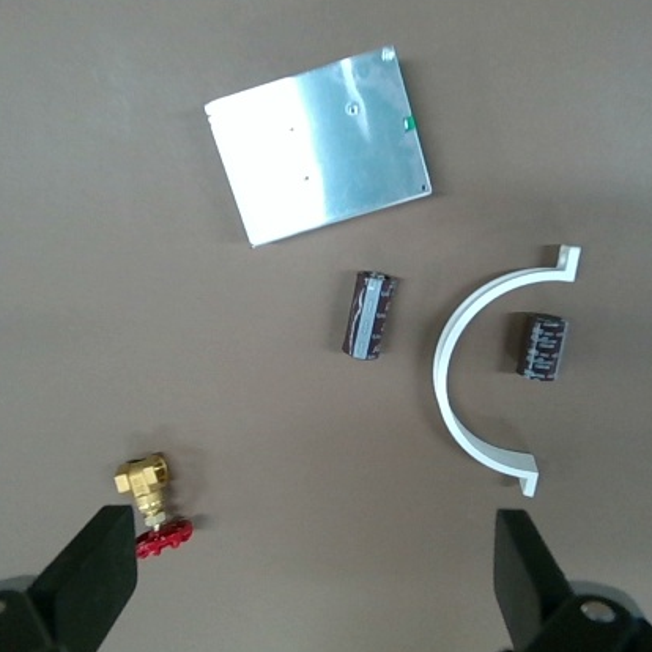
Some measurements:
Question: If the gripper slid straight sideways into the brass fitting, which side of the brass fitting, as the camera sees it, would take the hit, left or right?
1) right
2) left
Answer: 1

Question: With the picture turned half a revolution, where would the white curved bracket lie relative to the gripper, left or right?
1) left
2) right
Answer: 1

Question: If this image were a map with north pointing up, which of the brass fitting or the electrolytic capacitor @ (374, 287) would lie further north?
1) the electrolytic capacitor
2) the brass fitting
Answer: 1

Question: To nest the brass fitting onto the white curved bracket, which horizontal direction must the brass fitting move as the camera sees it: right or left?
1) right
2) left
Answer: 1

